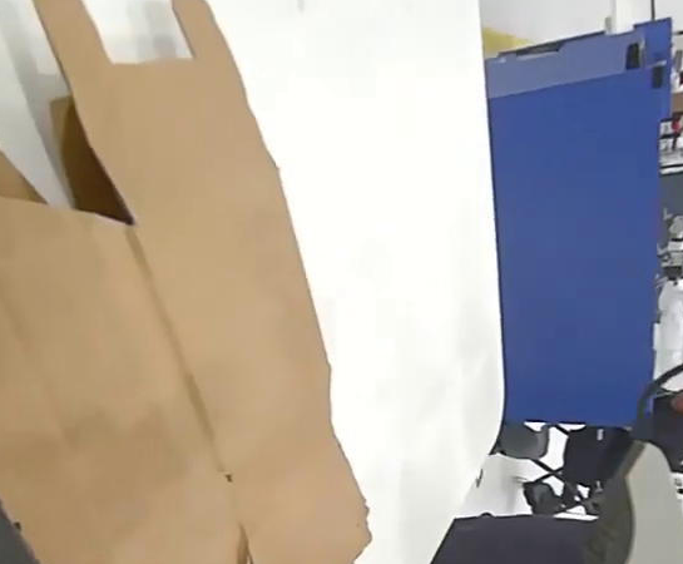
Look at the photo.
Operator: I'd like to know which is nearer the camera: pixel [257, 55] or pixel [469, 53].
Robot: pixel [257, 55]
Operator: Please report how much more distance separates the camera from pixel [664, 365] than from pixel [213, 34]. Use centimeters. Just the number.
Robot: 204.8
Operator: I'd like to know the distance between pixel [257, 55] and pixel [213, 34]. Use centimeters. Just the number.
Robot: 5.4
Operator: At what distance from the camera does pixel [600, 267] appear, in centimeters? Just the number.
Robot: 106.8
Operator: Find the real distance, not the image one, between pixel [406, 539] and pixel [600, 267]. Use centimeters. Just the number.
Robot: 81.8
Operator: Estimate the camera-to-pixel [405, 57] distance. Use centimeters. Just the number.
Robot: 40.7
